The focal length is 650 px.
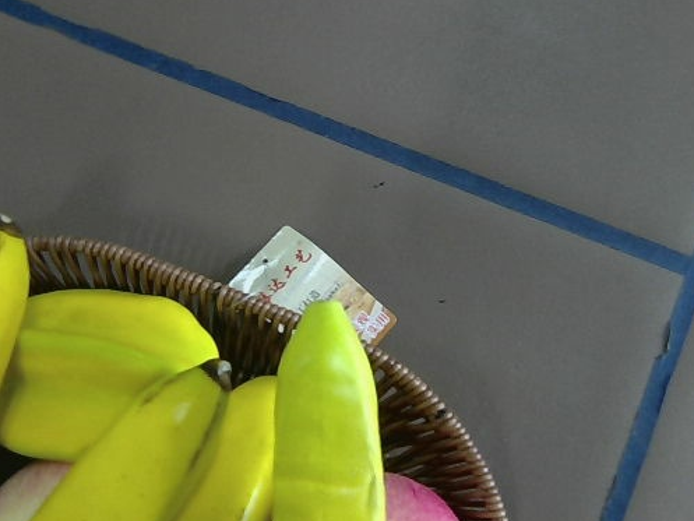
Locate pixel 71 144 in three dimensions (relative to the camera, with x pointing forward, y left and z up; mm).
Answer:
(331, 137, 58)

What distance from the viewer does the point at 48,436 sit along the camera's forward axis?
0.242 meters

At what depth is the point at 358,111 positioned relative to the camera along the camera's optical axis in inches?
12.74

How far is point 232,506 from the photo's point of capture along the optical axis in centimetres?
23.2

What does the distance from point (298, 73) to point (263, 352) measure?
0.142 m

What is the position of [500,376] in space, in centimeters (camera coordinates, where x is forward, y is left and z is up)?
(30.2, -7.3, -5.5)

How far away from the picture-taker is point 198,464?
219 mm

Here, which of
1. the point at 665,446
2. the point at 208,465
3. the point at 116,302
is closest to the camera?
the point at 208,465

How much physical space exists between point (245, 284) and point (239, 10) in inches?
5.57

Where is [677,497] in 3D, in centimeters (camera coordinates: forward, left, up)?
(29.0, -15.3, -11.0)

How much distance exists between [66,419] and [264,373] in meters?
0.083

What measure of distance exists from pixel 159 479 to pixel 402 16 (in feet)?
0.802

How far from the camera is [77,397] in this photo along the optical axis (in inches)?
9.58

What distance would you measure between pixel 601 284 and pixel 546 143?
0.074 meters

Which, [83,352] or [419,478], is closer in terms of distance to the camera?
[83,352]

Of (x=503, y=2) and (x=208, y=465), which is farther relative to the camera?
(x=503, y=2)

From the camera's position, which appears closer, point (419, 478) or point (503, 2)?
point (419, 478)

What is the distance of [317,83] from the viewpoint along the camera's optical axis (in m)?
0.327

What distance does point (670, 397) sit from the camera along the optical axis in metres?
0.296

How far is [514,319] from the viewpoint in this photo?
0.305 m

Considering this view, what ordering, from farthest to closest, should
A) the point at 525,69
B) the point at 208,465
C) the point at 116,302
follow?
the point at 525,69
the point at 116,302
the point at 208,465

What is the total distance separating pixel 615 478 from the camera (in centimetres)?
29.4

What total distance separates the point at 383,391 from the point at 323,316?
0.075m
